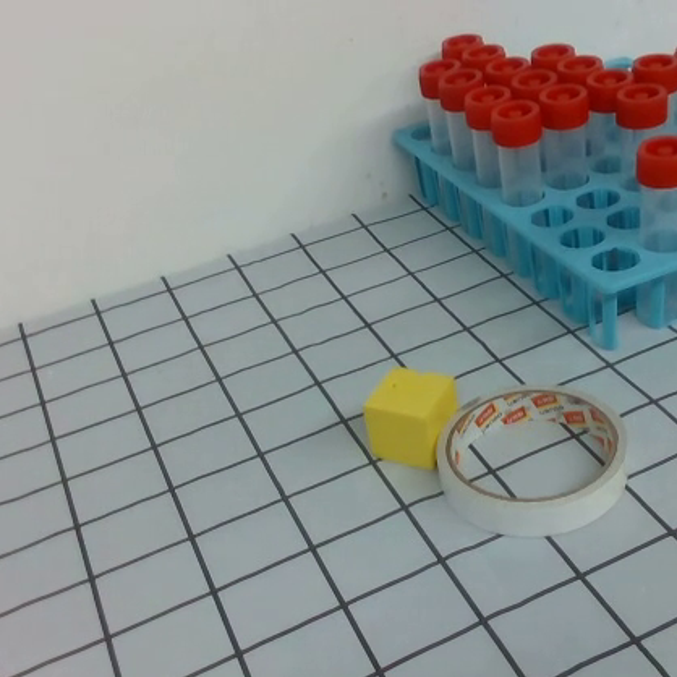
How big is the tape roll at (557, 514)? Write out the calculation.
Real span ≈ 8.7 cm
Edges: (438, 460), (622, 460)
Span in the image = 622 - 438 = 184 px
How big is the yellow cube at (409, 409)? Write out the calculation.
Real span ≈ 4.7 cm
Edges: (399, 463), (417, 372)
Span in the image = sqrt((417 - 399)^2 + (463 - 372)^2) = 93 px
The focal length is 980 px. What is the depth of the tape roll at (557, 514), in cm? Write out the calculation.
Depth = focal length * real span / span in the image = 980 * 8.7 / 184 = 46.3 cm
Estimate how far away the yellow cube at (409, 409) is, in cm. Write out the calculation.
Depth = focal length * real span / span in the image = 980 * 4.7 / 93 = 49.5 cm
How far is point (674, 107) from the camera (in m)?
0.64
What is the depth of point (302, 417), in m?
0.54
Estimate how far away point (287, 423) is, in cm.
53.7
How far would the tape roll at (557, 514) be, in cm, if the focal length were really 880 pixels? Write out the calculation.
Depth = focal length * real span / span in the image = 880 * 8.7 / 184 = 41.6 cm
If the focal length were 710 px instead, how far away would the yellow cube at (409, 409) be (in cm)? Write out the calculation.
Depth = focal length * real span / span in the image = 710 * 4.7 / 93 = 35.9 cm
